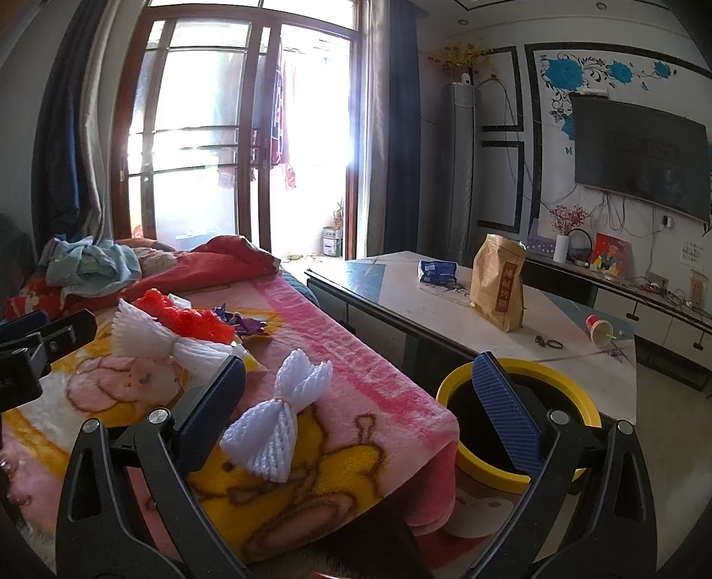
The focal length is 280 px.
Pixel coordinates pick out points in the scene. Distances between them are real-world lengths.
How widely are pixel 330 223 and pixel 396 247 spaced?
1293 millimetres

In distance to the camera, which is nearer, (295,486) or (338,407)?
(295,486)

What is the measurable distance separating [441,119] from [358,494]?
2536mm

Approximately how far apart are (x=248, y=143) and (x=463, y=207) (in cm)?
170.1

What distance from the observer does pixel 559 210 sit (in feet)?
5.40

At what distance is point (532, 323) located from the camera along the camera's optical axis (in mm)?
741

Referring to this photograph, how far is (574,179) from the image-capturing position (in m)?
1.50

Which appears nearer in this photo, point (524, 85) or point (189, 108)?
point (189, 108)

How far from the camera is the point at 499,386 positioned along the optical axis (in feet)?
0.28

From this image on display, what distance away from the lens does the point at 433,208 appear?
7.353 feet

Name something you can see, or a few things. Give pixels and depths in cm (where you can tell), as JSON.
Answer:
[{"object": "bin", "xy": [474, 425]}, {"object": "blanket", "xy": [345, 340], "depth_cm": 40.8}, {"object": "small white foam net", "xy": [277, 430]}]

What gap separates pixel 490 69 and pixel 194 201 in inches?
107.33

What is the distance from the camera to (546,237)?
1794 mm

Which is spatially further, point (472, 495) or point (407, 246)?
point (407, 246)

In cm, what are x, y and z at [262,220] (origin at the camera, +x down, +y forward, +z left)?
(-46.3, 176.8, 63.1)

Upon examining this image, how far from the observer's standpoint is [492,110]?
1.90 metres

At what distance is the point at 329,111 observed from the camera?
225.6 cm

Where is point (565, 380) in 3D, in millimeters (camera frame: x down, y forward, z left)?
(159, 359, -361)
